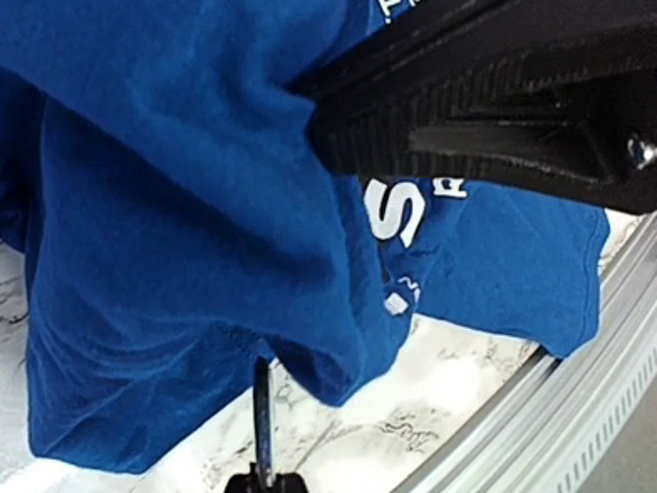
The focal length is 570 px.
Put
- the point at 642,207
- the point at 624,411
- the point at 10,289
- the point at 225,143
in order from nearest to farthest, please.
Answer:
the point at 225,143 < the point at 642,207 < the point at 10,289 < the point at 624,411

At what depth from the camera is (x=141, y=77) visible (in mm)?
75

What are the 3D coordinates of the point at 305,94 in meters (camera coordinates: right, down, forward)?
(-0.004, -0.025, 0.091)

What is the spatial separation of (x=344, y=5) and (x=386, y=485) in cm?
23.2

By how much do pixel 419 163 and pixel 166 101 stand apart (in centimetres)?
4.6

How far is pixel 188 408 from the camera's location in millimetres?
188

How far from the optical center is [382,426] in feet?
0.841

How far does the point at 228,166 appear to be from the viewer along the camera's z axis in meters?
0.082

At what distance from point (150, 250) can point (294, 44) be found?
0.040 metres

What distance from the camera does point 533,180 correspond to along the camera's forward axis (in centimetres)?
10.6

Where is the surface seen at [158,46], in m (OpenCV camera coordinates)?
(-0.024, -0.029, 0.075)

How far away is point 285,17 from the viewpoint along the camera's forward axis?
0.269ft

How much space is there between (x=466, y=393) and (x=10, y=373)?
21.9 cm

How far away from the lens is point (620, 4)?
7.0 cm

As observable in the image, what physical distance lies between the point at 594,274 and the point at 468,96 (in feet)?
1.011

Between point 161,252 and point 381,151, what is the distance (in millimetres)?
40

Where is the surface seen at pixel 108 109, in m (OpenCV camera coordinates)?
(-0.031, -0.019, 0.075)

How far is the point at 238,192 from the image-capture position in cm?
8.2

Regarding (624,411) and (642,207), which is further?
(624,411)

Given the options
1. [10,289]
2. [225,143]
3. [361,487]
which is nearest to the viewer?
[225,143]

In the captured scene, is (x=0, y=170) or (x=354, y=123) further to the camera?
(x=0, y=170)

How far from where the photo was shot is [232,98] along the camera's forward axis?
0.083 meters

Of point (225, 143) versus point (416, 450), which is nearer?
point (225, 143)
